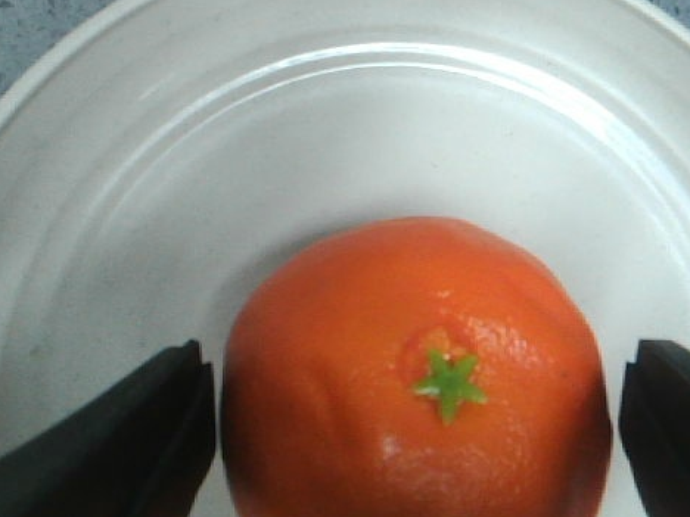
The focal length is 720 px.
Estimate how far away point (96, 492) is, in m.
0.078
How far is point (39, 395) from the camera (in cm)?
14.7
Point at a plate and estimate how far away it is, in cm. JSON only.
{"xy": [308, 84], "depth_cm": 16.7}
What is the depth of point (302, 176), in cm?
16.7
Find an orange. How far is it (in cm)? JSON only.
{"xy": [391, 491], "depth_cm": 10.2}
